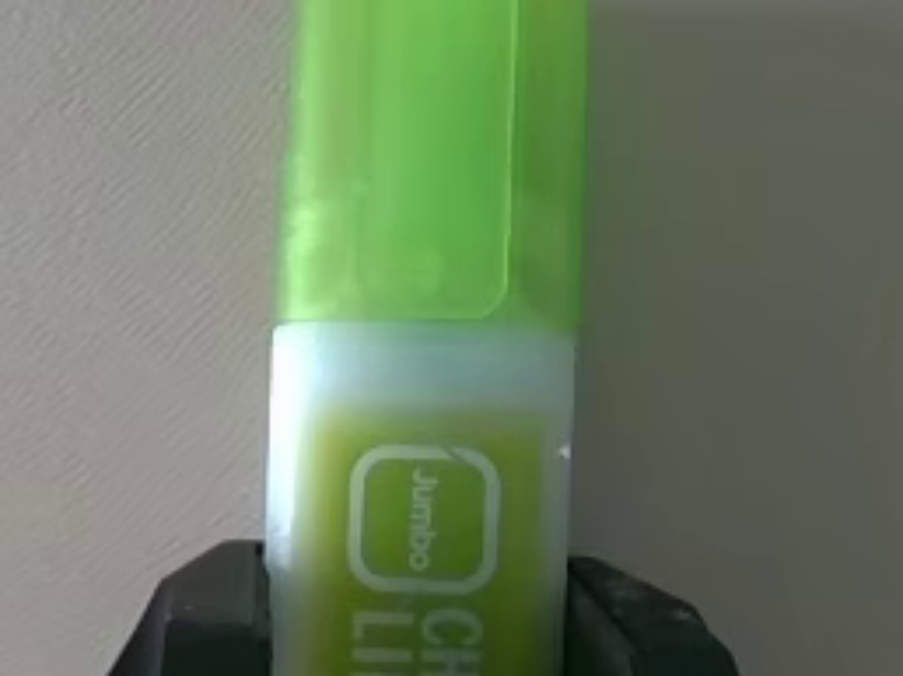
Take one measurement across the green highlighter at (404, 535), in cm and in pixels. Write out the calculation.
Physical size ≈ 2.3 cm
Edges: (266, 530), (563, 542)
Size in the image = sqrt((563 - 266)^2 + (542 - 530)^2) = 297 px
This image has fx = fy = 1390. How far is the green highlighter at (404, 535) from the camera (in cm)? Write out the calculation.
Distance = focal length * physical size / size in the image = 1390 * 2.3 / 297 = 10.8 cm
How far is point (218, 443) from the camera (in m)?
0.128
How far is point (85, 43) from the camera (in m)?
0.130
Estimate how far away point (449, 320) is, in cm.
10.7
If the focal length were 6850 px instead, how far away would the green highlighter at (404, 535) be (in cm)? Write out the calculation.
Distance = focal length * physical size / size in the image = 6850 * 2.3 / 297 = 53.0 cm
